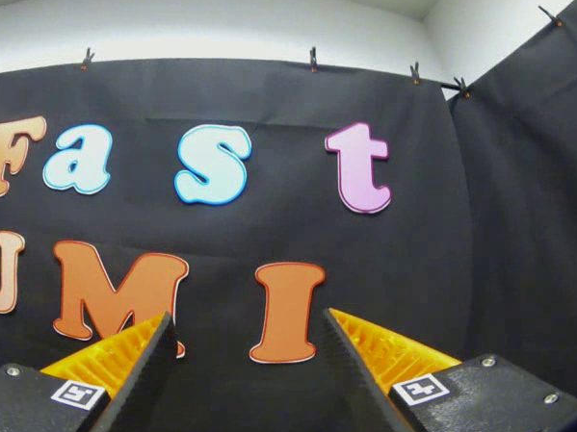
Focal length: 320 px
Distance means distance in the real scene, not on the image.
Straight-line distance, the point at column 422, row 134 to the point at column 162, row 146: 72.2 centimeters.
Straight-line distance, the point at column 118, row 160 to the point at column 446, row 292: 90.1 centimeters.
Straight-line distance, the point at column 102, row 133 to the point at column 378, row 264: 75.4 centimeters.
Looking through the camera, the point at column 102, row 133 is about 63.2 centimeters away.
